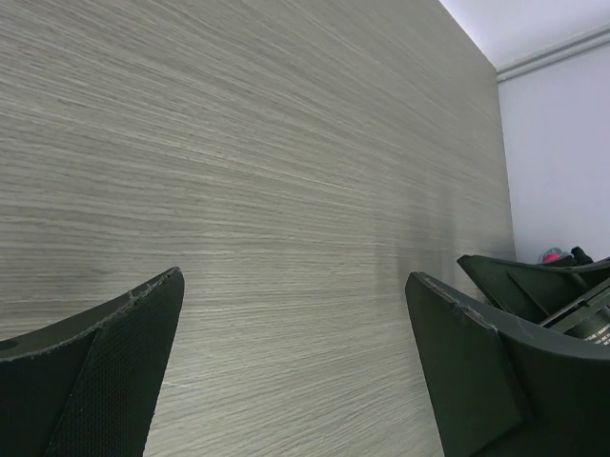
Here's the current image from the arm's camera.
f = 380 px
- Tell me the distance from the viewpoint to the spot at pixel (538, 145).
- About 0.774 meters from the camera.
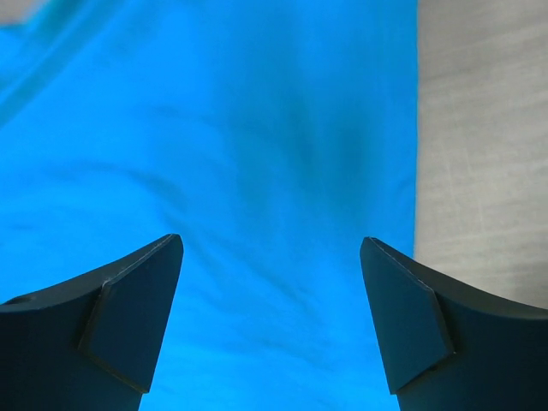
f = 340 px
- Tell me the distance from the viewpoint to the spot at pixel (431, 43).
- About 0.180 meters from the camera.
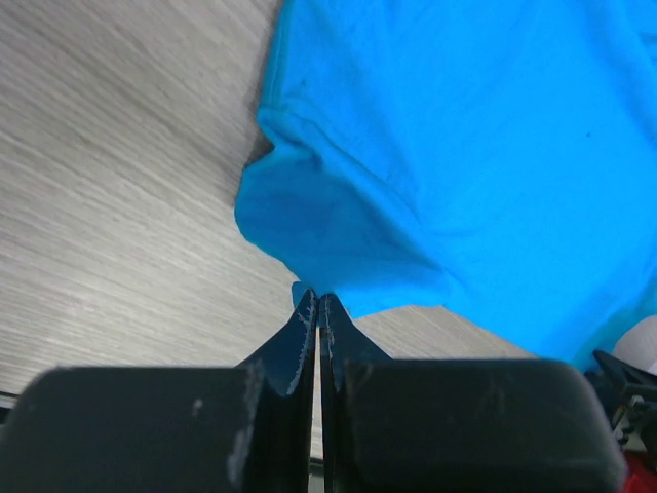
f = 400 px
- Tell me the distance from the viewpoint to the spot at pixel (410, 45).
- About 0.209 meters from the camera.
